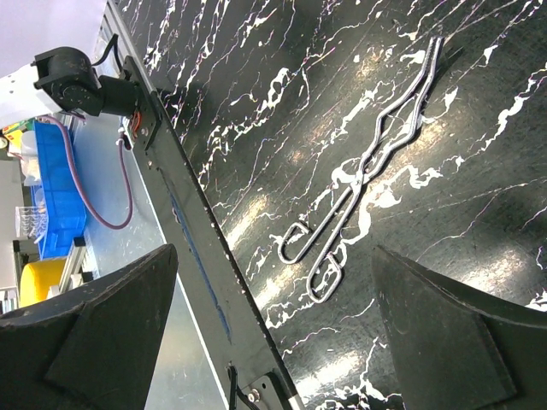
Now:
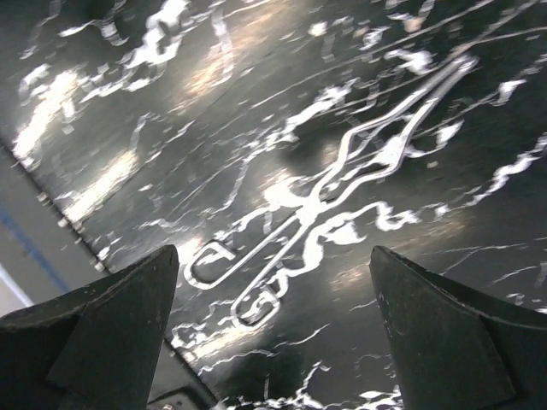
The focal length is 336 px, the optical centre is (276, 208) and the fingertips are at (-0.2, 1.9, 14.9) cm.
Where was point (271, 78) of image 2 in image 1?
[332, 96]
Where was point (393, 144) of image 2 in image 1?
[412, 117]
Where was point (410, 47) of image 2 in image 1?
[414, 49]
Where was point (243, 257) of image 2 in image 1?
[316, 232]
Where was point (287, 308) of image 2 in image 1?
[348, 278]
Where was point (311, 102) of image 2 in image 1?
[356, 103]
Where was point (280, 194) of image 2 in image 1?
[340, 174]
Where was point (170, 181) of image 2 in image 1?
[274, 181]
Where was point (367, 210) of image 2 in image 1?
[401, 174]
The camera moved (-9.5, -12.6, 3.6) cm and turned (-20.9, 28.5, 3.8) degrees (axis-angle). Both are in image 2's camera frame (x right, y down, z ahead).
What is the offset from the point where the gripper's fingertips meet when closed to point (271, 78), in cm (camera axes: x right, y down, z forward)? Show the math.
Same point in image 1: (332, 96)
Lens distortion: small
Without the rotation = (332, 96) rotated by (20.9, -28.5, -3.8) degrees = (136, -80)
Parallax in y = -80 − 78 = -158 px
Pixels from centre = -80 − 208 = -288 px
Depth = (focal length × move down − pixels from centre × move ahead) ÷ parallax = (336 × (-12.6) − (-288) × 3.6) ÷ (-158) = (-4233.6 − (-1036.8)) ÷ (-158) = -3196.8 ÷ (-158) = 20.2 cm
Right of the camera = (x − centre x) × depth ÷ focal length = (271 − 276) × 20.2 ÷ 336 = -0.3 cm
Down from the camera = (y − centre y) × depth ÷ focal length = (78 − 208) × 20.2 ÷ 336 = -7.8 cm
Offset = (right, down, depth) − fingertips = (-0.3, -7.8, 20.2) − (-0.2, 1.9, 14.9) = (-0.1, -9.7, 5.3) cm
Between the fingers? no
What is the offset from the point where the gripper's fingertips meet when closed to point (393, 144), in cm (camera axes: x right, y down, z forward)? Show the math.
Same point in image 1: (412, 117)
Lens distortion: small
Without the rotation = (412, 117) rotated by (20.9, -28.5, -3.8) degrees = (233, -30)
Parallax in y = -30 − 144 = -174 px
Pixels from centre = -30 − 208 = -238 px
Depth = (focal length × move down − pixels from centre × move ahead) ÷ parallax = (336 × (-12.6) − (-238) × 3.6) ÷ (-174) = (-4233.6 − (-856.8)) ÷ (-174) = -3376.8 ÷ (-174) = 19.4 cm
Right of the camera = (x − centre x) × depth ÷ focal length = (393 − 276) × 19.4 ÷ 336 = 6.8 cm
Down from the camera = (y − centre y) × depth ÷ focal length = (144 − 208) × 19.4 ÷ 336 = -3.7 cm
Offset = (right, down, depth) − fingertips = (6.8, -3.7, 19.4) − (-0.2, 1.9, 14.9) = (7.0, -5.6, 4.5) cm
Between the fingers? no
